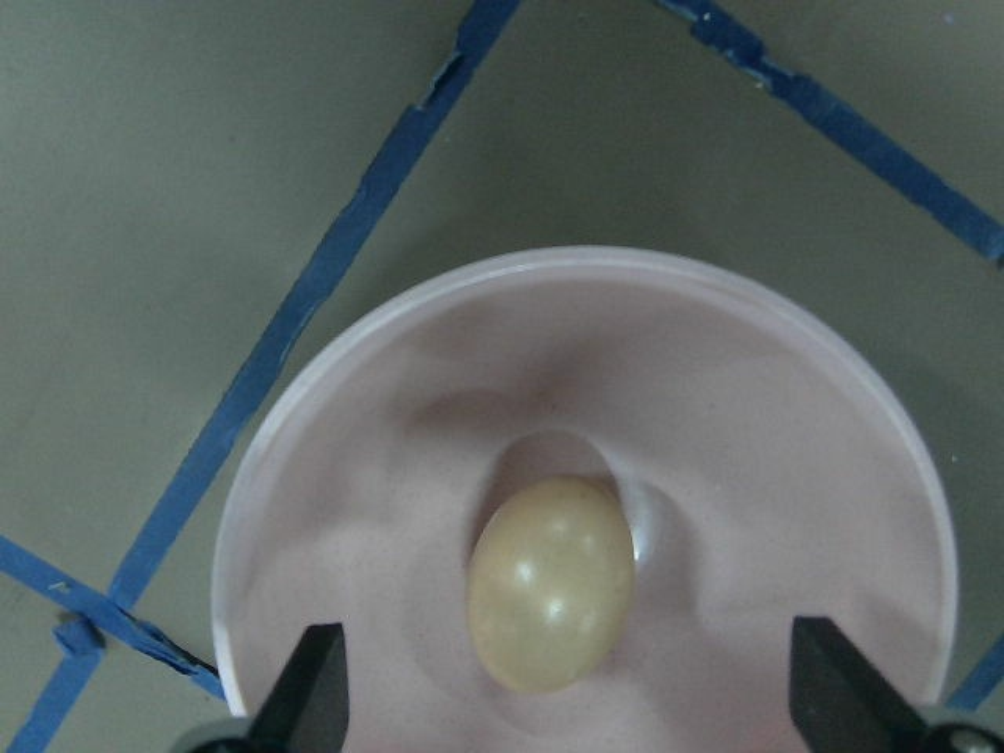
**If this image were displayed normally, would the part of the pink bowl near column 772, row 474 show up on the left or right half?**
Right.

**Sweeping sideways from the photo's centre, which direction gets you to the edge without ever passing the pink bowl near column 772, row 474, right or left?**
Left.

